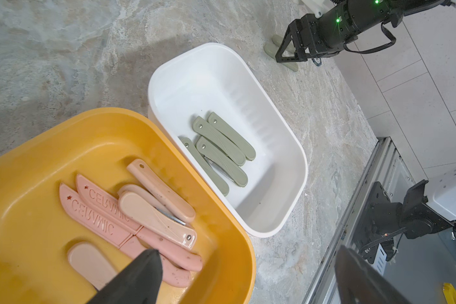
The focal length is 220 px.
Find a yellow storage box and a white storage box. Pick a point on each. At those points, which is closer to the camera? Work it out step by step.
Yellow storage box: at (110, 111), depth ~ 20.4 cm
White storage box: at (301, 159), depth ~ 34.5 cm
Comparison: 20.4 < 34.5
Closer to the camera: yellow storage box
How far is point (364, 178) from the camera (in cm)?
54.4
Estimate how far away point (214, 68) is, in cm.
34.3
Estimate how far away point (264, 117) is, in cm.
35.4
